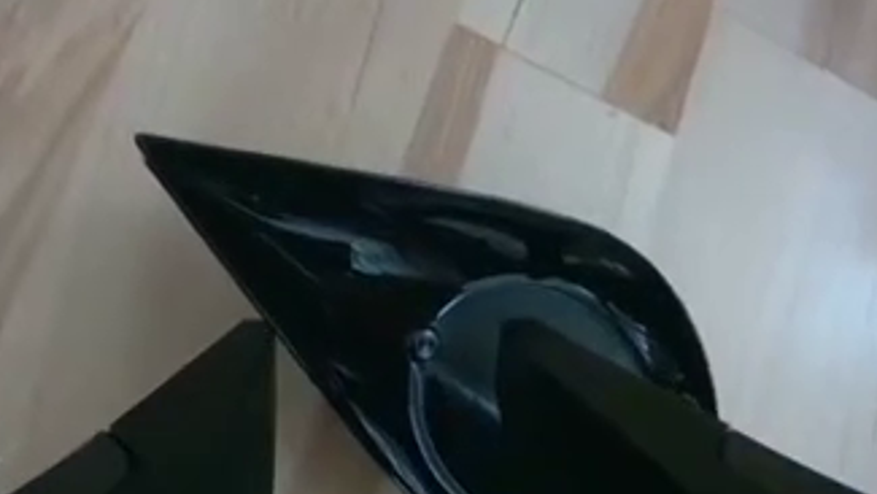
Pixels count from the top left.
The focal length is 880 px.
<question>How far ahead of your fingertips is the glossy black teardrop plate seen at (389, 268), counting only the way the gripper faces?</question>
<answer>0.6 centimetres</answer>
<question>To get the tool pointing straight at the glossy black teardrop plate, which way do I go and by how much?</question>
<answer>0.0 centimetres left, then 1.1 centimetres up</answer>
